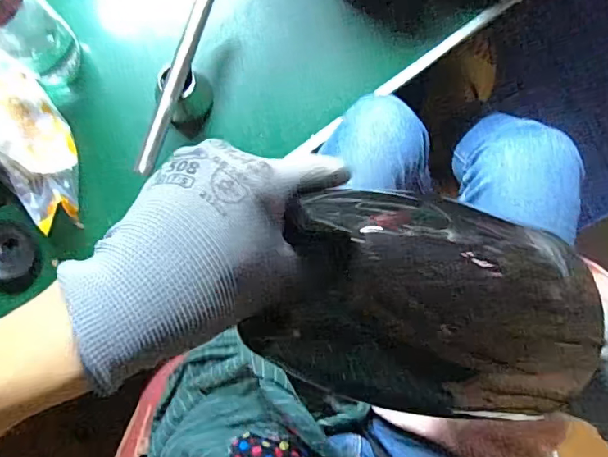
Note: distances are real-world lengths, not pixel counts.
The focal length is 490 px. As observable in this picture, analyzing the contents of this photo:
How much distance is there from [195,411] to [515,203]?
1.187 feet

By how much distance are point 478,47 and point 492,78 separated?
6.8 centimetres

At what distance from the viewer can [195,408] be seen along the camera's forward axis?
486 millimetres

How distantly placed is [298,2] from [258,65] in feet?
0.278

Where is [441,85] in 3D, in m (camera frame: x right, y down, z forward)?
(0.233, -0.246, 0.852)

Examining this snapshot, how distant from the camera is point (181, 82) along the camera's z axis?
1.577 ft

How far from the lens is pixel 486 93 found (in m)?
0.906

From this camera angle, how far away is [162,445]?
492mm

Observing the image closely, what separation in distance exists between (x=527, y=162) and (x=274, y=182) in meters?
0.329

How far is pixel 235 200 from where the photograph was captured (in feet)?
0.698

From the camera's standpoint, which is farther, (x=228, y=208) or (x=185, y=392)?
(x=185, y=392)

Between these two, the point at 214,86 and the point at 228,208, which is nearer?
the point at 228,208

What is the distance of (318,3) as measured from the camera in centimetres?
54.5

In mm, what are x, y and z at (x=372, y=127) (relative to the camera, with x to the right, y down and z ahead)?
(64, -97, 472)

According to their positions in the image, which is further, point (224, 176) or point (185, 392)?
point (185, 392)

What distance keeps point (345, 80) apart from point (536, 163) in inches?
8.42

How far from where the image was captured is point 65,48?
49.8cm

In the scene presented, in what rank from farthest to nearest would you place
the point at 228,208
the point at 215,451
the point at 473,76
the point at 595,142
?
the point at 595,142, the point at 473,76, the point at 215,451, the point at 228,208

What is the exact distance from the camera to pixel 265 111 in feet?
1.756

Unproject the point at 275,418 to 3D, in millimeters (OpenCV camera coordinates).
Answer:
(-27, 172, 457)

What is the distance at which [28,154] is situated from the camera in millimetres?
470

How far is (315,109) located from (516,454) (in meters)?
0.381

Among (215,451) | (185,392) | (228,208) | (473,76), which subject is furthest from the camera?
(473,76)
